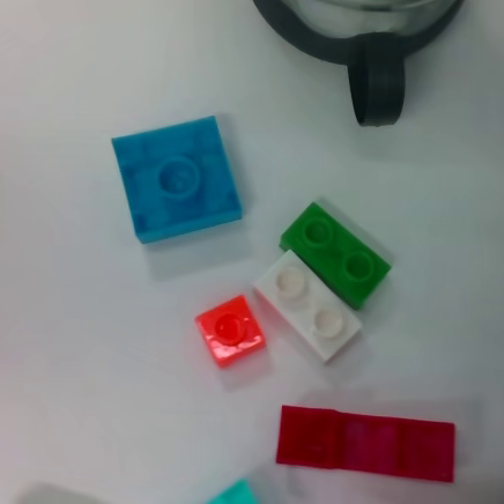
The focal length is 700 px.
(1) What is the real-world size of the dark red bar at (327, 439) at its longest in centimetres?
Solution: 5 centimetres
(2) Length of the straight line joining the dark red bar at (327, 439) and the small red cube at (232, 335) in centimetres?
Solution: 4 centimetres
(3) Quick one: is the small red cube at (232, 335) under 3 centimetres wide?
Solution: yes
